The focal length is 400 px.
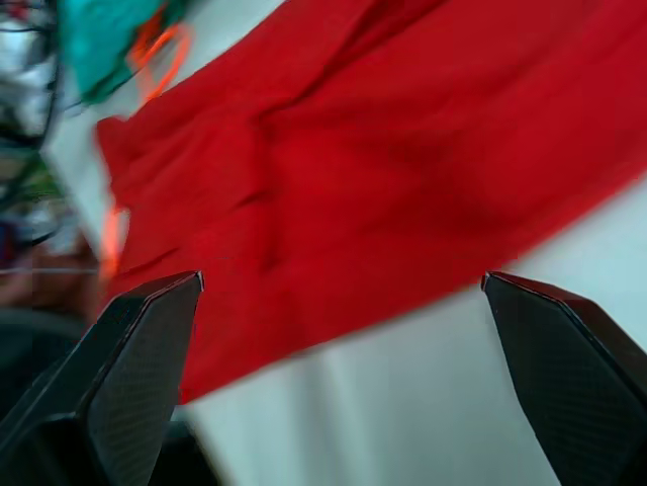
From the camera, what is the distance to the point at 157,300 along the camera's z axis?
2.92 inches

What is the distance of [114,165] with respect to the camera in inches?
10.62

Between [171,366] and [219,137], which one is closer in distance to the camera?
[171,366]

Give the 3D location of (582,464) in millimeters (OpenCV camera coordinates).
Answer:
(43, 38, 65)

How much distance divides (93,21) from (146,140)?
140mm

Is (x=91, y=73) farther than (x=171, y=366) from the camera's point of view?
Yes

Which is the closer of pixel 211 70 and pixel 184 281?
pixel 184 281

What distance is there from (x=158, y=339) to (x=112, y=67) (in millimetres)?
339

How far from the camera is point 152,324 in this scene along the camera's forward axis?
71 millimetres

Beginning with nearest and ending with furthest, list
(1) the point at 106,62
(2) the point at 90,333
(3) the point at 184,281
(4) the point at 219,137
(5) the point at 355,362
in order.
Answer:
(2) the point at 90,333 < (3) the point at 184,281 < (5) the point at 355,362 < (4) the point at 219,137 < (1) the point at 106,62

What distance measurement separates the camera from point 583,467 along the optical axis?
0.065 m

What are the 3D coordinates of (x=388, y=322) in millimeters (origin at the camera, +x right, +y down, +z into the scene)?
(24, 31, 148)

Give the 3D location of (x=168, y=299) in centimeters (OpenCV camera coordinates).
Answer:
(-3.1, 1.2, 7.9)

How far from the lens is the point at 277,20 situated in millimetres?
215

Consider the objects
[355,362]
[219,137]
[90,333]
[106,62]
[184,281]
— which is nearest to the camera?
[90,333]

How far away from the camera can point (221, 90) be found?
0.228 meters

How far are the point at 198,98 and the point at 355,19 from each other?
0.100m

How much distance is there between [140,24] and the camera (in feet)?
1.004

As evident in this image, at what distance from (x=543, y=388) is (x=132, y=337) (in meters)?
0.076

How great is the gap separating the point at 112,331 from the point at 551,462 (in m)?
0.083

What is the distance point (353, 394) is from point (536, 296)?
9.3cm

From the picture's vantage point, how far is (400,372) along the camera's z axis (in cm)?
14.1

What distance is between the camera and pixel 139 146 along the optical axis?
256mm
